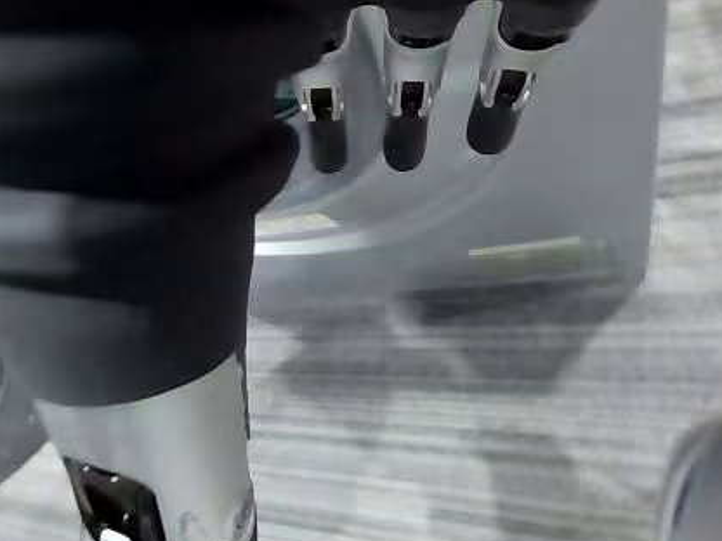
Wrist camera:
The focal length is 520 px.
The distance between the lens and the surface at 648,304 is 53.7 centimeters.
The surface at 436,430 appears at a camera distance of 59.7 centimeters.
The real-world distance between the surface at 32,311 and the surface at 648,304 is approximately 57.7 centimeters.
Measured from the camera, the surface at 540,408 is 55.5 centimeters away.
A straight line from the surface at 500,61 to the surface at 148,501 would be 11.9 centimeters long.
